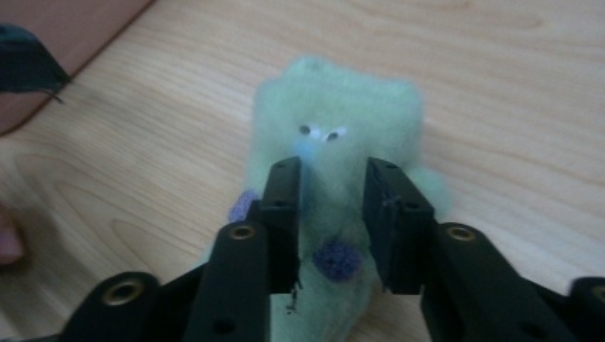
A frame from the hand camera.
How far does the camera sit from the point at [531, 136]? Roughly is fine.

That's 16 cm.

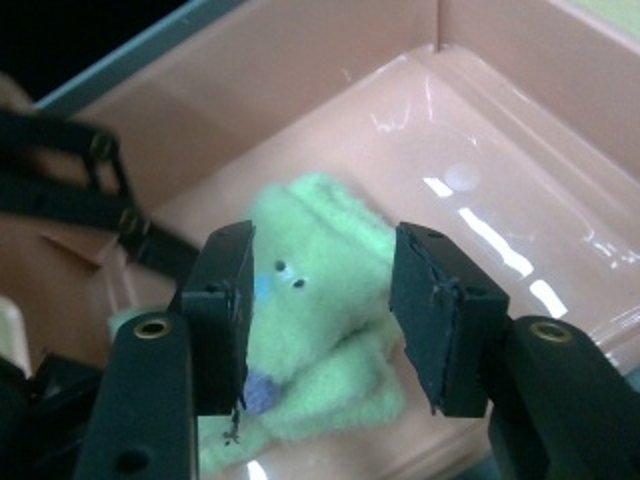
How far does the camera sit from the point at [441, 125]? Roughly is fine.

That's 23 cm.

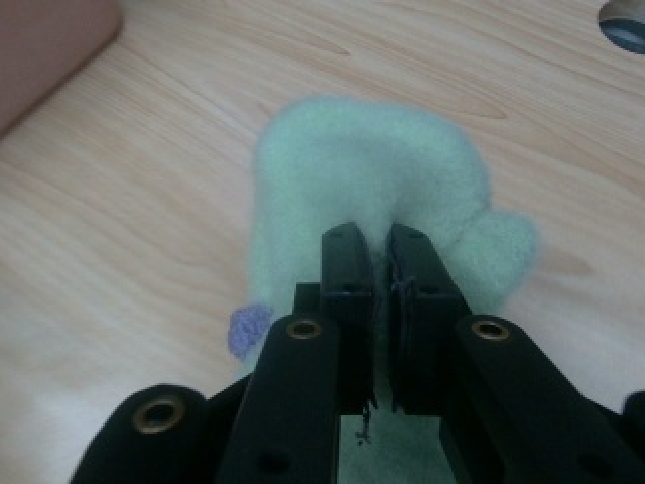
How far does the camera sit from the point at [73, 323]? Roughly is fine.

That's 20 cm.

